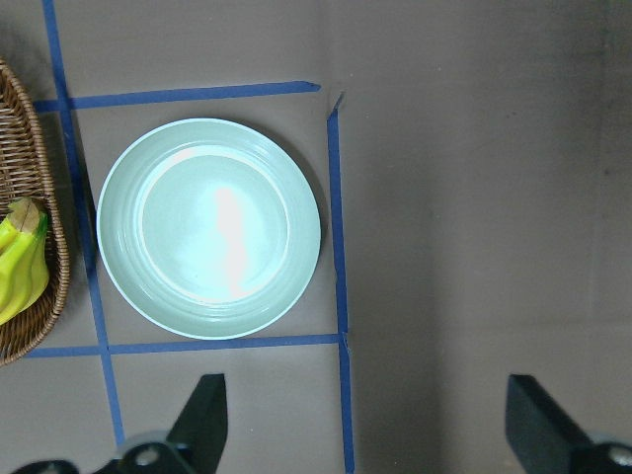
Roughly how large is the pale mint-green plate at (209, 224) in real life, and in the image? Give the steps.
True size ~ 19.4 cm
Opposite edges: (97, 228), (319, 228)
Size in the image = 319 - 97 = 222 px
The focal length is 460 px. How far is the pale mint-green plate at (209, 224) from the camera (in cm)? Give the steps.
Depth = focal length * true size / size in the image = 460 * 19.4 / 222 = 40.2 cm
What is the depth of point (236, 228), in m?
0.421
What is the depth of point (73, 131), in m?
0.410
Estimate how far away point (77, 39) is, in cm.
39.3
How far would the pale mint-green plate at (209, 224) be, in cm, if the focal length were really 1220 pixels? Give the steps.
Depth = focal length * true size / size in the image = 1220 * 19.4 / 222 = 106.6 cm
